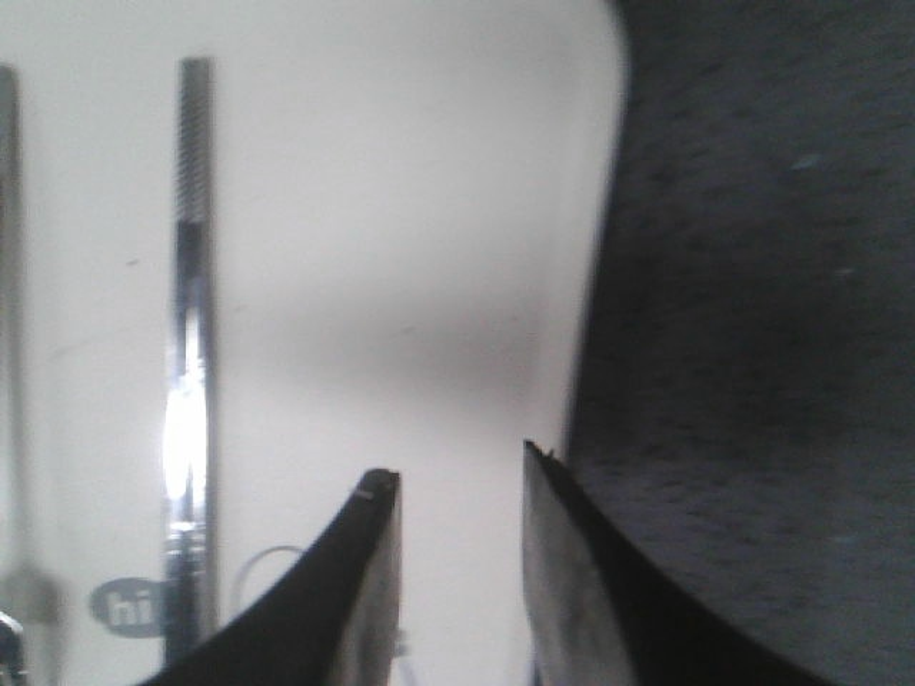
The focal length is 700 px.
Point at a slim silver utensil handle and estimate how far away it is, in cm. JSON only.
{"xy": [189, 410], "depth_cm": 19.4}
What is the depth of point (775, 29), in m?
0.179
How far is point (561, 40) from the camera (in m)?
0.176
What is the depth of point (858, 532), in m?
0.197
